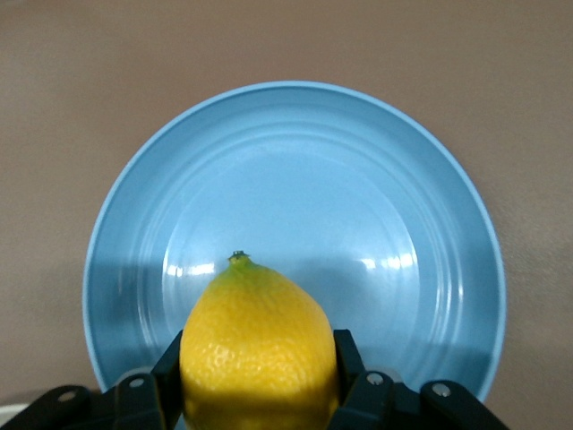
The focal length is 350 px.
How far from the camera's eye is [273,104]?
18.7 centimetres

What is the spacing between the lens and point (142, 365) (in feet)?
0.60

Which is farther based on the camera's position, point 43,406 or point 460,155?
point 460,155

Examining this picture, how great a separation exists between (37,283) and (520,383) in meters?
0.27

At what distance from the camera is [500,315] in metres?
0.15

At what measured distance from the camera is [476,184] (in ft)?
0.58

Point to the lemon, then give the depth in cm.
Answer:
[258,344], 11.7 cm

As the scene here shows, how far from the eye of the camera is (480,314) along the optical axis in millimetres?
153

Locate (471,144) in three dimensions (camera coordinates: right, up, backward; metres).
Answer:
(0.096, 0.038, -0.181)

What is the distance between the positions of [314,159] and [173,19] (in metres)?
0.13

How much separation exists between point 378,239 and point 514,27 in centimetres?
13.8

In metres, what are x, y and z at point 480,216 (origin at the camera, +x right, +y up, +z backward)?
(0.086, 0.000, -0.154)

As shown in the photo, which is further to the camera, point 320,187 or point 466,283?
point 320,187

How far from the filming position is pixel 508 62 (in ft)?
0.60

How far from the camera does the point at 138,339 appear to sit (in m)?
0.18

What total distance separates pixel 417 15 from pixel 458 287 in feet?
0.50

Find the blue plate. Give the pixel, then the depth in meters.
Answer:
(358, 225), 0.181 meters

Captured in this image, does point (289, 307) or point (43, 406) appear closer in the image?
point (43, 406)

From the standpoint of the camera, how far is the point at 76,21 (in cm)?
22.9
